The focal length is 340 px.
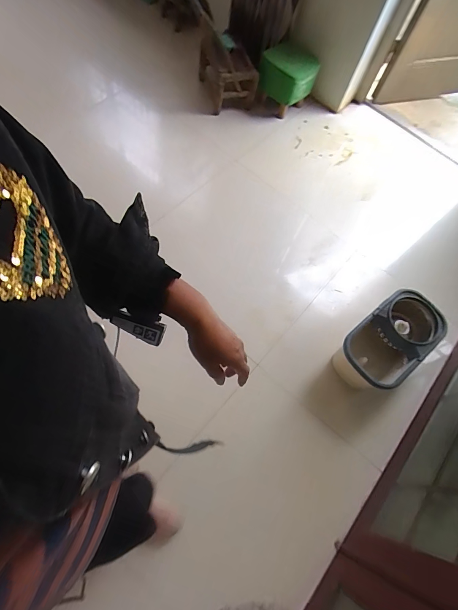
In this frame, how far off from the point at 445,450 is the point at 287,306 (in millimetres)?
830

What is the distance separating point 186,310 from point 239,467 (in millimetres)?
1122

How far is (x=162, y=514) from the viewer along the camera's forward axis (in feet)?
3.554

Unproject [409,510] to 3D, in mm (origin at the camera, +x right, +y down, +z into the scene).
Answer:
(595, 679, 1092)

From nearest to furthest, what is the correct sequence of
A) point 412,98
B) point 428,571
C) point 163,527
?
point 428,571, point 163,527, point 412,98

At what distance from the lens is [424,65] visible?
2.070m

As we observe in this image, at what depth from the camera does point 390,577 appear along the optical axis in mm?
866

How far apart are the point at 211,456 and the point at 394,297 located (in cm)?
99.8

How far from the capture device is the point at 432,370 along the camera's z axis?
5.373 feet

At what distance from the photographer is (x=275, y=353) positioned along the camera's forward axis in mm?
1435

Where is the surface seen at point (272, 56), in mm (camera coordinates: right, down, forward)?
(221, -1265, 1765)

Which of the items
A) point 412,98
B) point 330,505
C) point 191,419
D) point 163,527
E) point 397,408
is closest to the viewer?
point 163,527

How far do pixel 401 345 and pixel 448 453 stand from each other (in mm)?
414

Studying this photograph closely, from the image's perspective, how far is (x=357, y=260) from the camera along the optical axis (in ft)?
5.661

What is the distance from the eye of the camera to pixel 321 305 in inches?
62.15

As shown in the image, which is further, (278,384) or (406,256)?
(406,256)

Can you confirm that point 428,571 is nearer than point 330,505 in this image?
Yes

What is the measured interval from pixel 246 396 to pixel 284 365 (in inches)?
8.17

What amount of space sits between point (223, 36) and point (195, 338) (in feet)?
6.745

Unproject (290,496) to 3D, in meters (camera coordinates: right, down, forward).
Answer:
(0.232, 0.729, 1.253)

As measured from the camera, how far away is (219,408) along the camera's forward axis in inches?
55.98

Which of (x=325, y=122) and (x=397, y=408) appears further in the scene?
(x=325, y=122)

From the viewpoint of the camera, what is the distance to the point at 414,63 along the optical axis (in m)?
2.031
